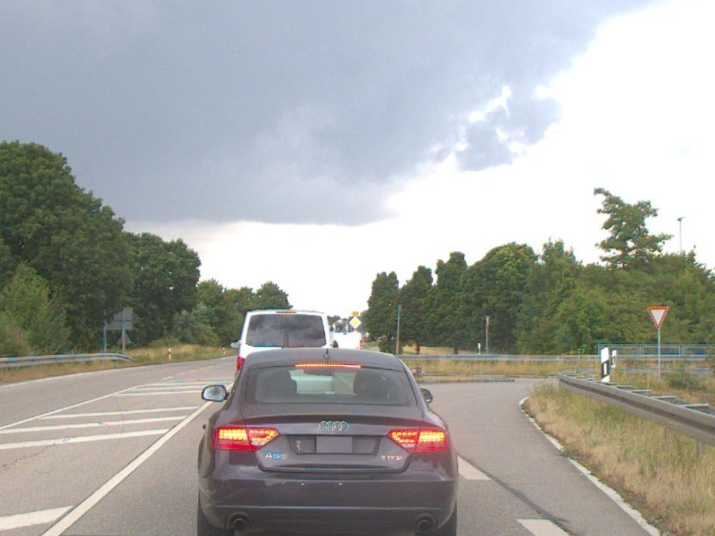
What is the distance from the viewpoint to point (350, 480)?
7542mm

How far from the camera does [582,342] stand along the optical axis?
69468mm

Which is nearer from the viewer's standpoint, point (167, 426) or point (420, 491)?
point (420, 491)

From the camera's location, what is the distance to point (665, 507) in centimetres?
1032

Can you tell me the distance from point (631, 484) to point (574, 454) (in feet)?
12.0

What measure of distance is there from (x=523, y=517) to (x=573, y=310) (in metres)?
58.4

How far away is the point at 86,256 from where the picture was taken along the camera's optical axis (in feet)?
214

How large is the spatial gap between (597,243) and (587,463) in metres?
59.7

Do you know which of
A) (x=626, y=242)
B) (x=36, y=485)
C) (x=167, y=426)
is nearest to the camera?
(x=36, y=485)

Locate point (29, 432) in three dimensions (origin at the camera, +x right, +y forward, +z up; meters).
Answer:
(-5.08, 18.44, -2.42)

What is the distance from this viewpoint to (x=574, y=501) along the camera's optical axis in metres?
11.1

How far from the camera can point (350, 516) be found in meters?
7.51

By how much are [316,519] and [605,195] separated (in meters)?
67.2

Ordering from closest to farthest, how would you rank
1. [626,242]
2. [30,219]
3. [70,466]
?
[70,466]
[30,219]
[626,242]

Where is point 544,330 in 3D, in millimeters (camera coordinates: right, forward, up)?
(11340, 73445, -3659)

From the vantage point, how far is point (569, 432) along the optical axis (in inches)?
735

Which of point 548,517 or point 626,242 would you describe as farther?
point 626,242

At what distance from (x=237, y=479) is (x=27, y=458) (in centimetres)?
797

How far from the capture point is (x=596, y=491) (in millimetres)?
11814

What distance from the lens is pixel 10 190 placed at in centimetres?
6737

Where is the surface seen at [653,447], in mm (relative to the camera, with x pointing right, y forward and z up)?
(3579, 14556, -2065)

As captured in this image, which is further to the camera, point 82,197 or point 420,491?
point 82,197

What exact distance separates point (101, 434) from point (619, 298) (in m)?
54.3
